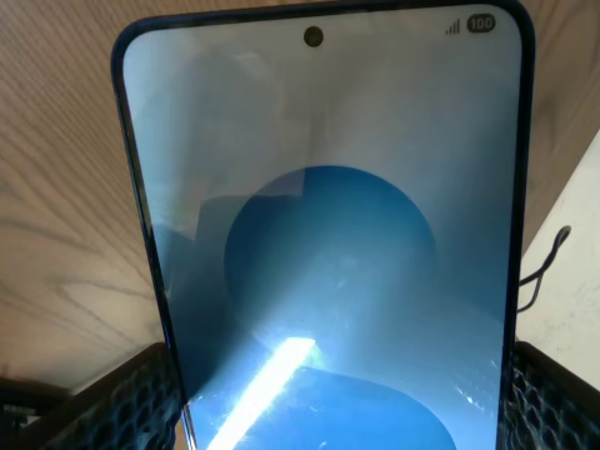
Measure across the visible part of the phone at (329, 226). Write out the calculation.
Physical span ≈ 7.4 cm
Edge pixels: (143, 228), (522, 224)
Apparent span = √((522 − 143)² + (228 − 224)²) = 379 px
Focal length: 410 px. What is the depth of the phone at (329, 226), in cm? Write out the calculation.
Depth = focal length × physical span / apparent span = 410 × 7.4 / 379 = 8.0 cm
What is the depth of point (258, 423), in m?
0.09
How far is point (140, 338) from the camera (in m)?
0.47
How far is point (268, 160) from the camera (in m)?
0.08
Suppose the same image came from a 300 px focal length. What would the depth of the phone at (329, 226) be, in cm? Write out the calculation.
Depth = focal length × physical span / apparent span = 300 × 7.4 / 379 = 5.9 cm
